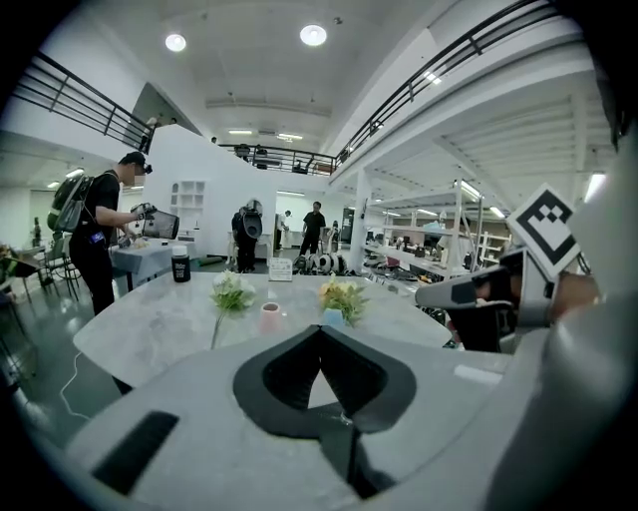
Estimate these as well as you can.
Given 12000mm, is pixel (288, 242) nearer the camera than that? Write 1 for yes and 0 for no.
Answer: 1
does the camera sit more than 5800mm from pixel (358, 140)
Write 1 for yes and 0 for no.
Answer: 0
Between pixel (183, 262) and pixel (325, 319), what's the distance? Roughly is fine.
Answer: 667mm
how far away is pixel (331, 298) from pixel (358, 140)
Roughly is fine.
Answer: 4492mm
